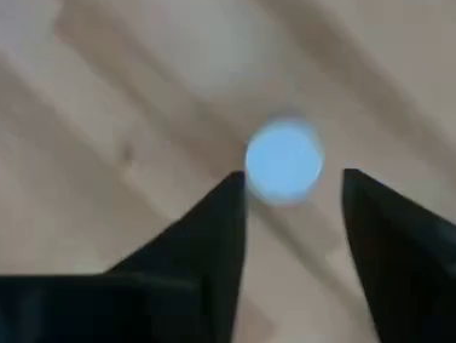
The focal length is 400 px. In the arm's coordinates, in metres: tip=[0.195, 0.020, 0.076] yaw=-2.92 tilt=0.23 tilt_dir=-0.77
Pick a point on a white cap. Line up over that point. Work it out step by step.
White cap: pixel (284, 152)
Spot straight below the gripper: (305, 159)
Error right in the picture ≈ -0.008 m
Error up in the picture ≈ 0.003 m
Picture right, in the arm's axes = (cos(yaw), sin(yaw)) = (cos(-2.92), sin(-2.92)) = (-0.976, -0.220)
Picture up, in the arm's axes = (-sin(yaw), cos(yaw)) = (0.220, -0.976)
Move = error right · picture right + error up · picture up = -0.008 · (-0.976, -0.220) + 0.003 · (0.220, -0.976) = (0.008, -0.001) m
Goal = tip + move = (0.195, 0.020) + (0.008, -0.001) = (0.203, 0.019) m
Length of the move = √(0.008² + (-0.001)²) = 0.008 m
Already lined up (within 0.02 m)? 0.008 < 0.02, so yes
